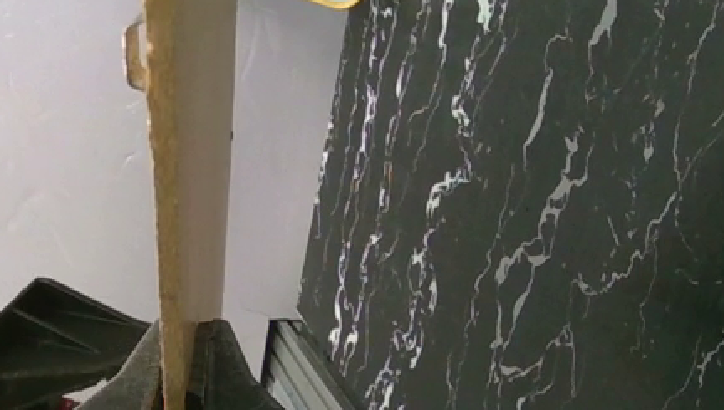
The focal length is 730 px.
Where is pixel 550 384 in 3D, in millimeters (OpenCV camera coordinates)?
(108, 106, 446)

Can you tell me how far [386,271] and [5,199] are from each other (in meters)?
0.423

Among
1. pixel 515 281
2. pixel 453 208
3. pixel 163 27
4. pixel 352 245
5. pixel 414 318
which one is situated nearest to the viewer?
pixel 163 27

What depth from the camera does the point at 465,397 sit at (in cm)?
52.3

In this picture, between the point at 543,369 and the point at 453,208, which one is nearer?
the point at 543,369

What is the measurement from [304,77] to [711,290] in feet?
1.831

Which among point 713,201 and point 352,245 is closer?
point 713,201

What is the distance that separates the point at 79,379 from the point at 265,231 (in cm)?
56.9

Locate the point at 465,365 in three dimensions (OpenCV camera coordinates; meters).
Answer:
(0.070, 0.114, 0.527)

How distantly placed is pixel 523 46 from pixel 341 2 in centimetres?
24.9

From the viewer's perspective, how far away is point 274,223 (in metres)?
0.866

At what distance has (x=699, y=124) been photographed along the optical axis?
0.374 m

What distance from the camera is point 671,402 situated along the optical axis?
37.0 cm

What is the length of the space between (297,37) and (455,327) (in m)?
0.415

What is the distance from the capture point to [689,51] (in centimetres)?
38.4

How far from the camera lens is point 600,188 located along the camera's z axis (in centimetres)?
42.6

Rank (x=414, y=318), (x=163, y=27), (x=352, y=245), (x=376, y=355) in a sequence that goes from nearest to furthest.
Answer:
(x=163, y=27), (x=414, y=318), (x=376, y=355), (x=352, y=245)

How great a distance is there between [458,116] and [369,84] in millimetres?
169

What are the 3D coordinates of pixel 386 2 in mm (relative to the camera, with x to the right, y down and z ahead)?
(18, -185, 691)

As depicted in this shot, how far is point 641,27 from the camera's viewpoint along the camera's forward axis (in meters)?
0.412

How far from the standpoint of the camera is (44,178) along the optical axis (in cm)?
75.3

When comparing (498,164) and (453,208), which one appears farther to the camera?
(453,208)

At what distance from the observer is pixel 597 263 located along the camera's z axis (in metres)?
0.424
